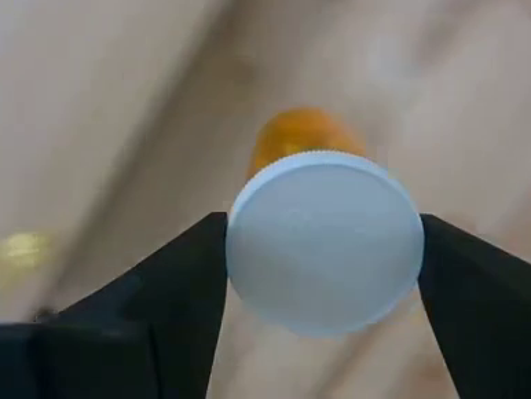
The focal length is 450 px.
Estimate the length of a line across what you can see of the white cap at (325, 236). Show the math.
Actual size: about 4.4 cm
Opposite edges: (325, 150), (325, 336)
Size in the image = 336 - 150 = 186 px
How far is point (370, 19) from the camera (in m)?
0.27
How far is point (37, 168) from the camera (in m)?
0.25
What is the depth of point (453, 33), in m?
0.27
